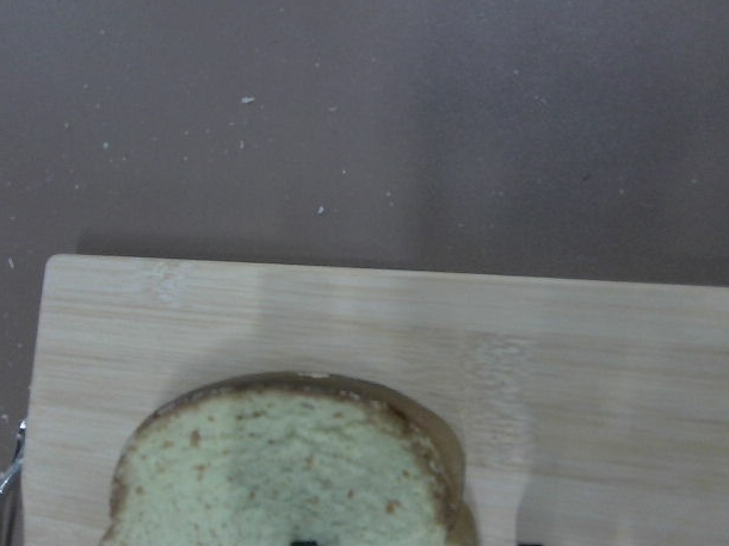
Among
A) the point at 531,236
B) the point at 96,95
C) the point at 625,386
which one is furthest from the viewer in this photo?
the point at 96,95

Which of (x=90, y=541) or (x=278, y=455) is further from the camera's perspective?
(x=90, y=541)

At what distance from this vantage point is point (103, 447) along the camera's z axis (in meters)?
0.188

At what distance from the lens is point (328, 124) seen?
19.7 centimetres

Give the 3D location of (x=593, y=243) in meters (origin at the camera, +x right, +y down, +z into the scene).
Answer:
(0.071, -0.009, 0.170)

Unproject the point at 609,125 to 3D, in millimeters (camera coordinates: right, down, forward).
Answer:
(77, -46, 173)

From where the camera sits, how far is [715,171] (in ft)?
0.537

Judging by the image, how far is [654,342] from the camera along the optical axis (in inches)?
5.94

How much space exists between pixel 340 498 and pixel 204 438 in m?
0.043

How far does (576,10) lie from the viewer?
0.586 feet

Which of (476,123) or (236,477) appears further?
(476,123)

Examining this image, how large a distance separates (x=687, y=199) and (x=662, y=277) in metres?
0.025

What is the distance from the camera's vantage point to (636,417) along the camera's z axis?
0.150m

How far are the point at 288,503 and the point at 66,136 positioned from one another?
173mm

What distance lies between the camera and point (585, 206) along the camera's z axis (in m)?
0.172

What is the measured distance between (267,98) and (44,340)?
0.389ft

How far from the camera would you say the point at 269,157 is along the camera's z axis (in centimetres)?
20.2

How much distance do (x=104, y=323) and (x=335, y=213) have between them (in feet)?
0.293

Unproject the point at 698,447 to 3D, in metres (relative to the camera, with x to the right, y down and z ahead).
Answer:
(0.089, 0.047, 0.145)

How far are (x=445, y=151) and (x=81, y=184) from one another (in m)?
0.145

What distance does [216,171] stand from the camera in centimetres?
20.7

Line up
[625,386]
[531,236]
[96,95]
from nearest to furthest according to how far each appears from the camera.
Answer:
[625,386]
[531,236]
[96,95]

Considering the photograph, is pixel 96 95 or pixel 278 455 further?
pixel 96 95
